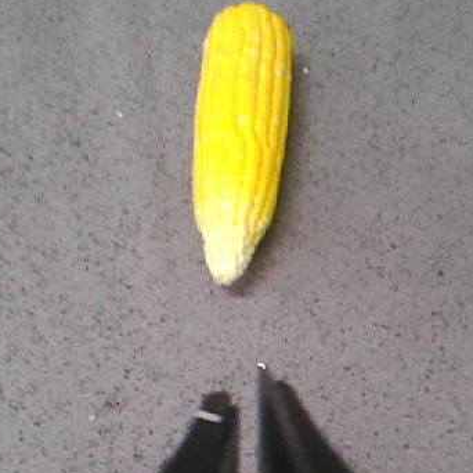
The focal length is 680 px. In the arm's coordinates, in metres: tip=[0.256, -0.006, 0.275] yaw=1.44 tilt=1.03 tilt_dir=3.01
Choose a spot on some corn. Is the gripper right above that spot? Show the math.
Corn: pixel (241, 114)
Going straight down, the gripper lands at: (256, 440)
Offset right in the image: about -0.004 m
Offset up in the image: about 0.221 m
Image right, in the arm's axes = (cos(yaw), sin(yaw)) = (cos(1.44), sin(1.44)) = (0.130, 0.991)
Image up, in the arm's axes = (-sin(yaw), cos(yaw)) = (-0.991, 0.130)
Move = offset right * image right + offset up * image up = -0.004 * (0.130, 0.991) + 0.221 * (-0.991, 0.130) = (-0.220, 0.025) m
New position = tip + move = (0.256, -0.006) + (-0.220, 0.025) = (0.036, 0.019) m
Distance to move = sqrt((-0.220)^2 + 0.025^2) = 0.221 m
Lined up (within 0.02 m)? 0.221 >= 0.02, so no
